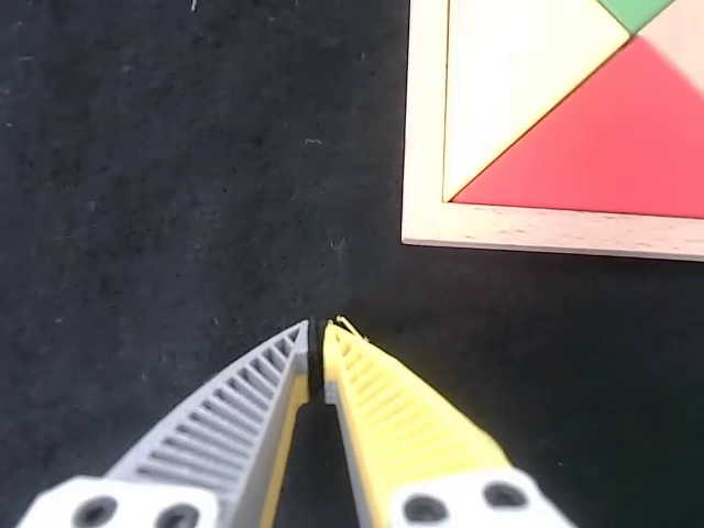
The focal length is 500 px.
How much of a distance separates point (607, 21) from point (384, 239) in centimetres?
8.8

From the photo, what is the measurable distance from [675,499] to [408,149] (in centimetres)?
11.5

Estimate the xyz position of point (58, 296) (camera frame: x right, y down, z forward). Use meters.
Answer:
(-0.077, 0.011, 0.138)

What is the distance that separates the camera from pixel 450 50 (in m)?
0.14

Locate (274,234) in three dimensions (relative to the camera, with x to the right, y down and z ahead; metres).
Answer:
(-0.018, -0.006, 0.138)

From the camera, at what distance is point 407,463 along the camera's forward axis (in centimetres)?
8.4

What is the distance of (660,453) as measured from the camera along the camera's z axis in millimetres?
130

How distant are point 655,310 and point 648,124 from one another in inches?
1.98

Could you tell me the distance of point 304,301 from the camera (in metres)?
0.14

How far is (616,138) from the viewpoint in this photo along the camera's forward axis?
0.14 m

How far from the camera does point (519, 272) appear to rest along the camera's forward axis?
135 millimetres

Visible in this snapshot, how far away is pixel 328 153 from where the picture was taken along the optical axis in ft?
0.46

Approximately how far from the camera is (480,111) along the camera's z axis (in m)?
0.14

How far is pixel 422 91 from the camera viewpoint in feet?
0.46

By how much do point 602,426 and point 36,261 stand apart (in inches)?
6.23

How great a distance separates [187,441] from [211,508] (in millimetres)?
20

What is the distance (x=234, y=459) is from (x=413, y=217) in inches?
3.09

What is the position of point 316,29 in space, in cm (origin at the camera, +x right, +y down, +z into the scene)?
(-0.7, -6.6, 14.4)
